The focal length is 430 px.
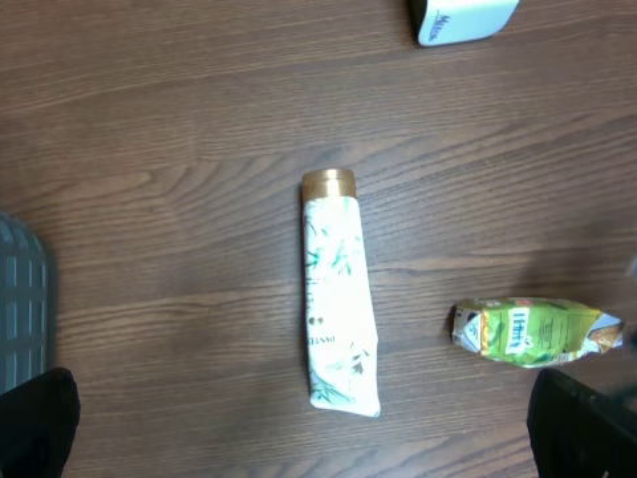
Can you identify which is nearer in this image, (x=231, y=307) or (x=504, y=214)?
(x=231, y=307)

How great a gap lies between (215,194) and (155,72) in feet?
0.453

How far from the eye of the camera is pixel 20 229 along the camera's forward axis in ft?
1.053

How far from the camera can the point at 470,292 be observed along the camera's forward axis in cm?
41.2

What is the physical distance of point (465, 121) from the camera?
1.424ft

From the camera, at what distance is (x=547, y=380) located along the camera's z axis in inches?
3.43

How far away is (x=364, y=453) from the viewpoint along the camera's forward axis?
384mm

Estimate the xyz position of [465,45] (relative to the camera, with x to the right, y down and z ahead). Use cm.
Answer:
(14.8, -19.6, 44.5)

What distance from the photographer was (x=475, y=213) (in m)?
0.422

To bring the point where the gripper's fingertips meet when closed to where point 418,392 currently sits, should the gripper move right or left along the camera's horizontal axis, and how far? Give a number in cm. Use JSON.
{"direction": "right", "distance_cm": 9.7}

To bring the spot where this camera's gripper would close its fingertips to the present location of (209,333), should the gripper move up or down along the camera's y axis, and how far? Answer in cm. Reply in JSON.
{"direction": "down", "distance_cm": 5.2}

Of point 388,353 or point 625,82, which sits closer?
point 388,353

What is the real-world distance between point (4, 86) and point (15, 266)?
216 mm

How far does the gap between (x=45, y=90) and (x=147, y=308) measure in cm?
23.7

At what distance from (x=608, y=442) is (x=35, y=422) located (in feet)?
0.330

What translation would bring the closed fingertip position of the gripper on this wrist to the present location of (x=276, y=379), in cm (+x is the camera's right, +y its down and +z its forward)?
(-3.2, 9.2, 29.2)

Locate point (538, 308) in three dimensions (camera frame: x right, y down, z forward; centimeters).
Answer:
(17.8, 5.7, 35.8)

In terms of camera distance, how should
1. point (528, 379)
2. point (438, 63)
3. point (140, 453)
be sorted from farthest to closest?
point (438, 63) → point (528, 379) → point (140, 453)

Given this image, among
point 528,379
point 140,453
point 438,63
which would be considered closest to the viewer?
point 140,453

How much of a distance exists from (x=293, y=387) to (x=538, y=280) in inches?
9.85

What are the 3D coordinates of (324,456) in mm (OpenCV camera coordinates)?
(5, 193, 381)

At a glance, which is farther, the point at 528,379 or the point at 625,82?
the point at 625,82

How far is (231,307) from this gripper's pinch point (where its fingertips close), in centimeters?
30.7

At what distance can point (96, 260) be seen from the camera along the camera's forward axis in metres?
0.388

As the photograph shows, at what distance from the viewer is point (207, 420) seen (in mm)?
377

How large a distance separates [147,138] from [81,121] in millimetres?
67

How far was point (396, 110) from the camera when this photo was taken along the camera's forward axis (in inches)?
16.92
